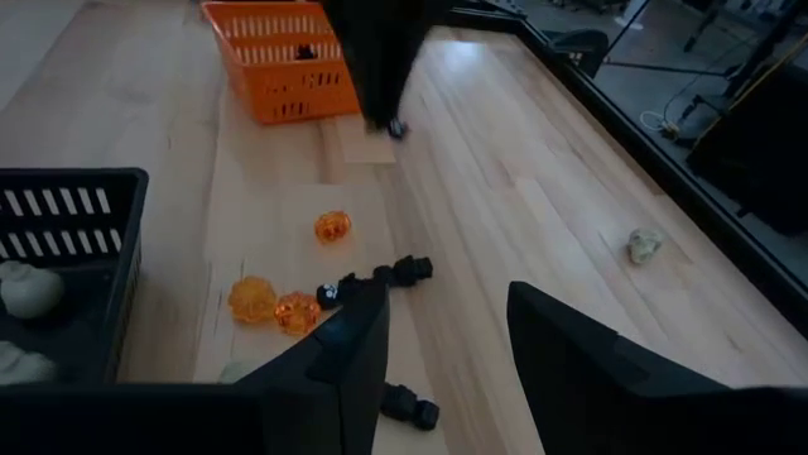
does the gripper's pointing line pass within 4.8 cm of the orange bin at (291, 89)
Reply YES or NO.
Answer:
NO
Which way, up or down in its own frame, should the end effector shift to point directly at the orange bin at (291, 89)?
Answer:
up
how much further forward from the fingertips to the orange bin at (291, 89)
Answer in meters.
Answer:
0.236
